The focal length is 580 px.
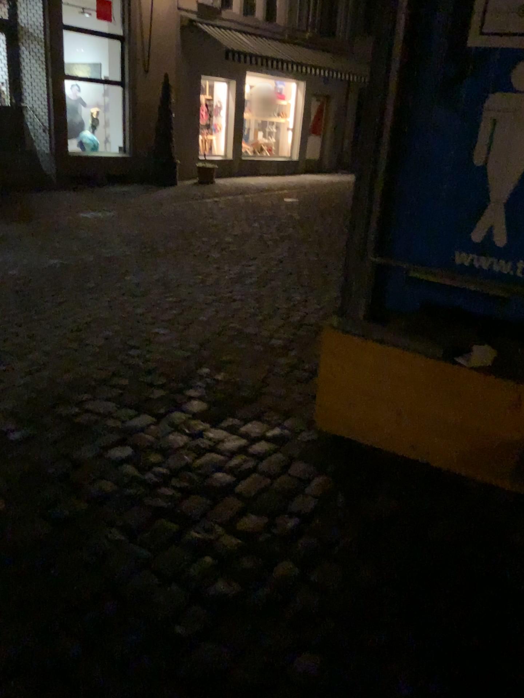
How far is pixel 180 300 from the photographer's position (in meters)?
4.73

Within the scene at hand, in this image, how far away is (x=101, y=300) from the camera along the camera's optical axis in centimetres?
470

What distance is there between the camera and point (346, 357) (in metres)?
2.48

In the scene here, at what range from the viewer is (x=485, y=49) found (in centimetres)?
201

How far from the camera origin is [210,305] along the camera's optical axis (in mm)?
4605

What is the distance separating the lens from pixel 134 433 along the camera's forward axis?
2723mm

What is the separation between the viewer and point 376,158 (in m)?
2.28

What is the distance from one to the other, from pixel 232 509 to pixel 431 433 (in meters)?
0.86

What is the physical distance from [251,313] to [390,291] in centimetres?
204

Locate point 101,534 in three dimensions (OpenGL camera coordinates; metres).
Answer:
(-0.57, -0.69, -2.06)

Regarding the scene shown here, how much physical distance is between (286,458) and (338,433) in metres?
0.28

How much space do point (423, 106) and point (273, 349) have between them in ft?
6.06

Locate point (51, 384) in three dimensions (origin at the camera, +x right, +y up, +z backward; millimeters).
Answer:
(-1173, -242, -3242)

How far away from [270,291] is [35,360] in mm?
2084

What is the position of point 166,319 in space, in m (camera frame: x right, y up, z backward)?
(-0.70, 0.17, -4.28)

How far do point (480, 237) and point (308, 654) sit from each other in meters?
1.56

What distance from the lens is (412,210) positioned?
2.33 m

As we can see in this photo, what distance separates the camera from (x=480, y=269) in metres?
2.23
